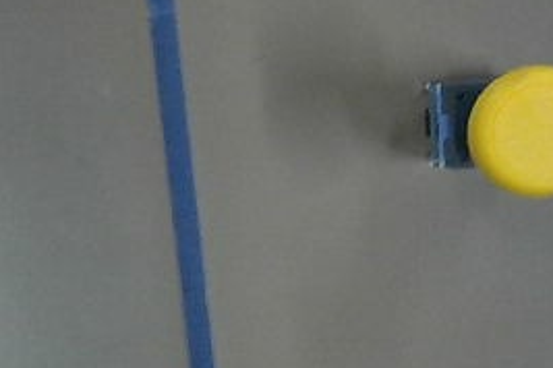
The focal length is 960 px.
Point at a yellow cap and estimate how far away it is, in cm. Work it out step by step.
Pixel: (539, 118)
Endpoints: (536, 65), (536, 195)
Size in pixels = 195 − 65 = 130 px
Actual size ≈ 3.8 cm
Depth = focal length × actual size ÷ size in pixels = 960 × 3.8 ÷ 130 = 28.1 cm
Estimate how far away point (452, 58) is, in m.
0.352
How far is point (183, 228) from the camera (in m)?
0.367
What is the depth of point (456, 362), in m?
0.368
